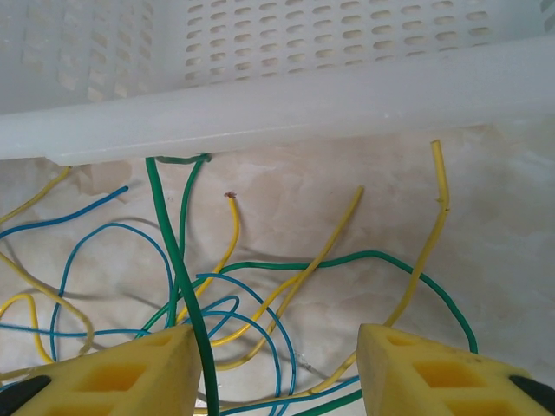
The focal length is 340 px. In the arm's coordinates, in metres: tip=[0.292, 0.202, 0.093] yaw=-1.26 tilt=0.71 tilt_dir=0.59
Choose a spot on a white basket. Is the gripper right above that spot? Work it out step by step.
White basket: pixel (342, 68)
Spot straight below the gripper: (316, 317)
Error right in the picture ≈ 0.021 m
Error up in the picture ≈ 0.061 m
Picture right, in the arm's axes = (cos(yaw), sin(yaw)) = (cos(-1.26), sin(-1.26)) = (0.306, -0.952)
Picture up, in the arm's axes = (-sin(yaw), cos(yaw)) = (0.952, 0.306)
Move = error right * picture right + error up * picture up = 0.021 * (0.306, -0.952) + 0.061 * (0.952, 0.306) = (0.064, -0.001) m
Target = tip + move = (0.292, 0.202) + (0.064, -0.001) = (0.356, 0.201) m
Distance to move = sqrt(0.064^2 + (-0.001)^2) = 0.064 m
Lined up (within 0.02 m)? 0.064 >= 0.02, so no
